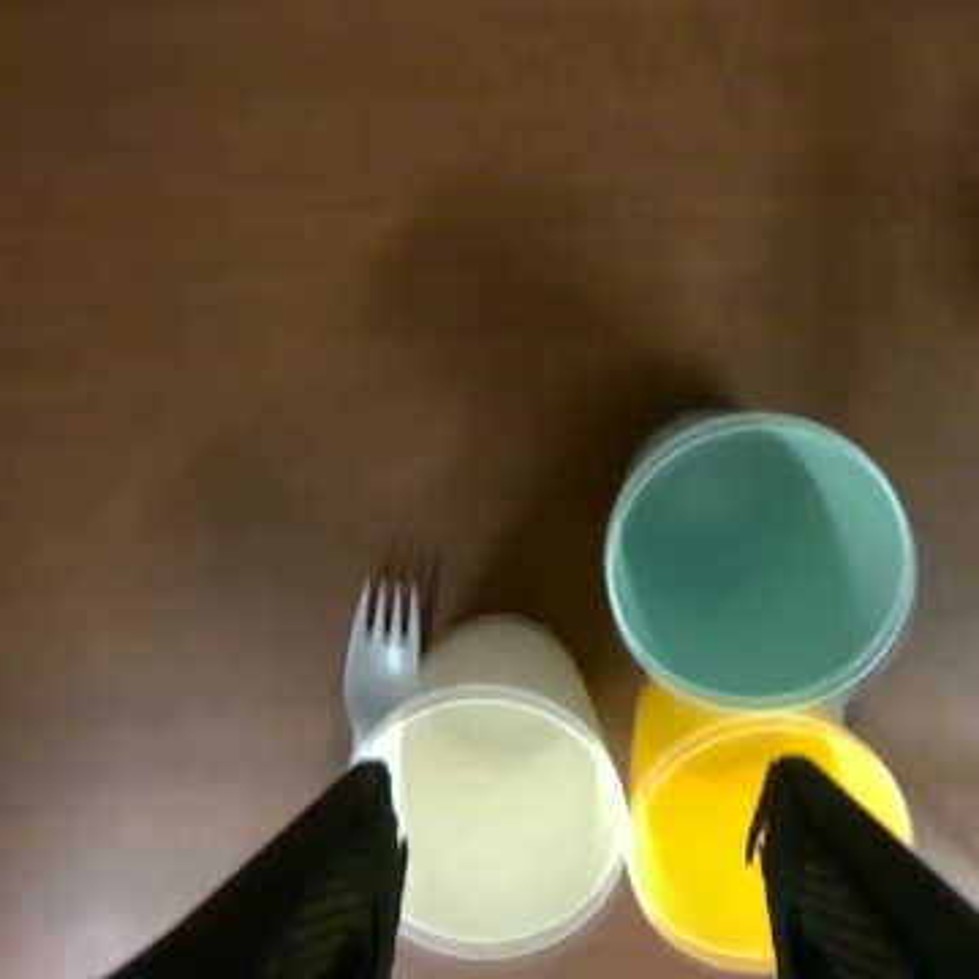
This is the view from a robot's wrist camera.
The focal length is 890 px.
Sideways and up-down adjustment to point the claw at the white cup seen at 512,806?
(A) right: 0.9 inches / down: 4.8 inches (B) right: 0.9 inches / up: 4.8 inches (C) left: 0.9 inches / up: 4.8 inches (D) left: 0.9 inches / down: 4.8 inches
(D)
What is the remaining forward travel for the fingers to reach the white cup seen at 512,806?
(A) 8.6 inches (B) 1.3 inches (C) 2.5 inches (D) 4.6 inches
(D)
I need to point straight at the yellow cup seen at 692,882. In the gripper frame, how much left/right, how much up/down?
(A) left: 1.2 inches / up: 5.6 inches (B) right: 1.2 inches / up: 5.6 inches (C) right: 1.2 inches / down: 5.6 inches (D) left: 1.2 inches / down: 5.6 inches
(C)
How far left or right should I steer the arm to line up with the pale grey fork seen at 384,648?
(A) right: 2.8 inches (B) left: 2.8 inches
(B)
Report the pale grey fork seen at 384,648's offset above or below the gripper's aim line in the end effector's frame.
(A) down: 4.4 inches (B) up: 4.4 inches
(A)
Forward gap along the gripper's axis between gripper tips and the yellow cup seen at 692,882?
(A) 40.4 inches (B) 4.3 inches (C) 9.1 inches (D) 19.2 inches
(B)
